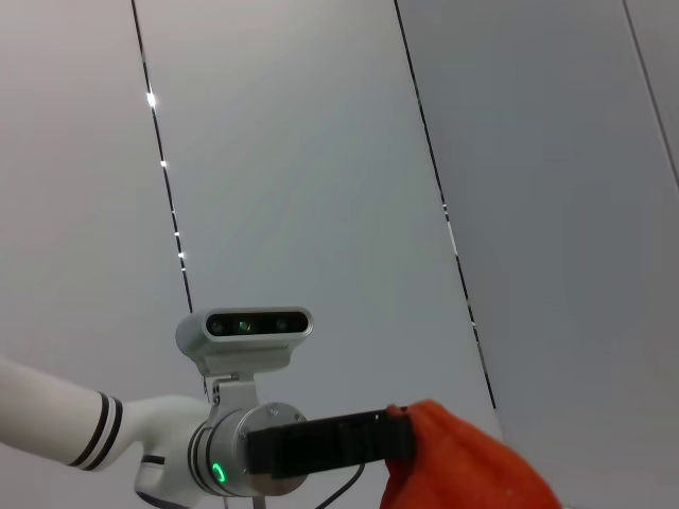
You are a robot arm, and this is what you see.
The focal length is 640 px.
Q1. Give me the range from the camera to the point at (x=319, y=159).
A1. 38.5 in.

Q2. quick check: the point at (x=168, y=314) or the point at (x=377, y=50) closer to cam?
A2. The point at (x=168, y=314).

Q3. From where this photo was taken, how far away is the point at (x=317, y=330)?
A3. 36.4 in.

